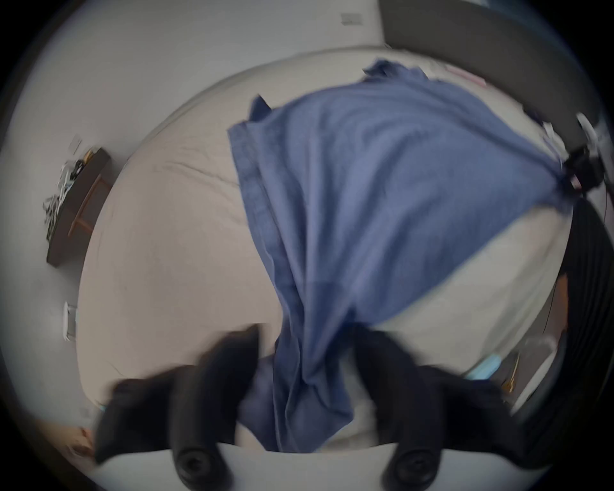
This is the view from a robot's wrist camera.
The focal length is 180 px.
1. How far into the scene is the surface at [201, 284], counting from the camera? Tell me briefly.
The surface at [201, 284] sits about 16.2 cm away.
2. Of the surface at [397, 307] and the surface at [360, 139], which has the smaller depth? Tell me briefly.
Pretty sure it's the surface at [397, 307].
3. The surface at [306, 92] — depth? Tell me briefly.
The depth is 31.0 cm.
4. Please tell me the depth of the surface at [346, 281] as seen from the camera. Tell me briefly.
Somewhere near 12.4 cm.
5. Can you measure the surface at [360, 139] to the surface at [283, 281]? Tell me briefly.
About 17.8 cm apart.
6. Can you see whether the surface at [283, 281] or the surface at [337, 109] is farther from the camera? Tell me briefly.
Farther: the surface at [337, 109]
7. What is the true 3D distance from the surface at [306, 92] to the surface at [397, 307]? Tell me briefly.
Approximately 43.6 cm.
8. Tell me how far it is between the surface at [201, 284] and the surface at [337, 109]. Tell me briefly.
It comes to 29.0 cm.
